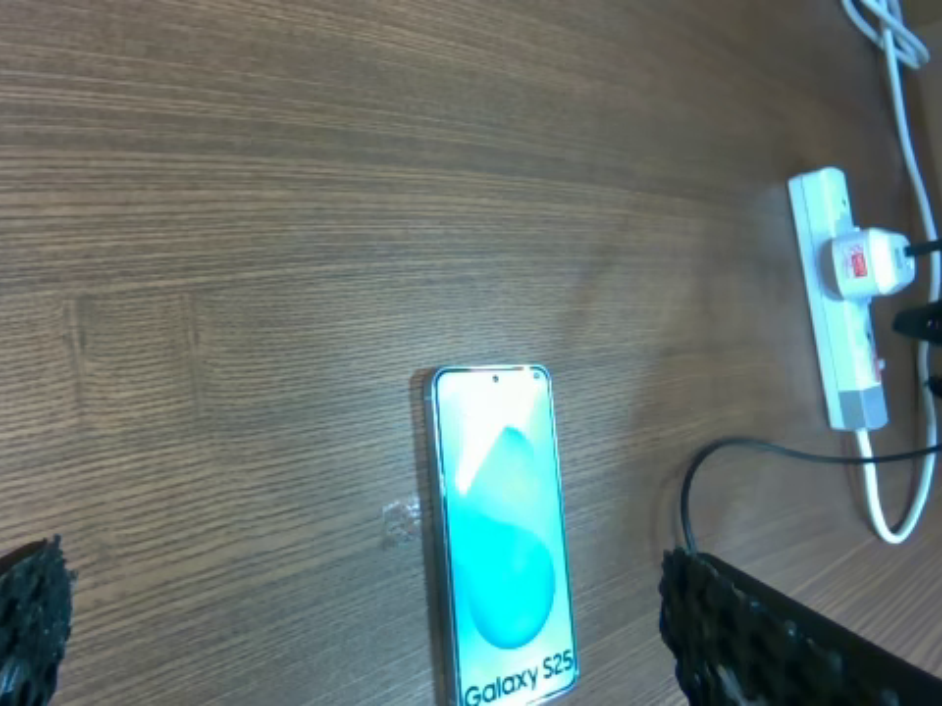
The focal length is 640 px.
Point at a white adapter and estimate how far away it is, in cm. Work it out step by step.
Location: (858, 265)
Edge pixels: (841, 171), (885, 422)
Span in pixels = √((885 - 841)² + (422 - 171)²) = 255 px
Actual span ≈ 19.6 cm
Distance = focal length × actual span / span in pixels = 640 × 19.6 / 255 = 49.2 cm
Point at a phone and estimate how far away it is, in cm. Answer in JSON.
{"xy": [491, 414], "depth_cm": 27.6}
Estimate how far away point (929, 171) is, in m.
0.694
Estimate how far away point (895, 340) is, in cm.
58.3
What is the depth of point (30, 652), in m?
0.085
